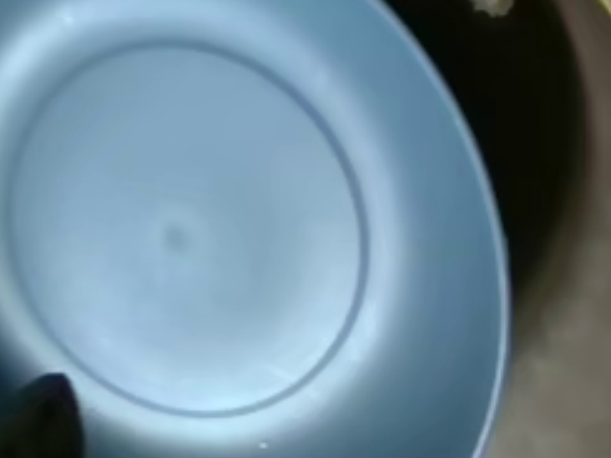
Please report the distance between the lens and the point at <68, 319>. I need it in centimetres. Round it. 27
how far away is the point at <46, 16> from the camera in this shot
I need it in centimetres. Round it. 23
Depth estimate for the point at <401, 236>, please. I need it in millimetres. 226
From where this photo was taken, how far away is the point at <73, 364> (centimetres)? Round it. 27
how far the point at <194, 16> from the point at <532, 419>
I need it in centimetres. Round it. 15
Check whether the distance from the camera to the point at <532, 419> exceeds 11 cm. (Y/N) Y
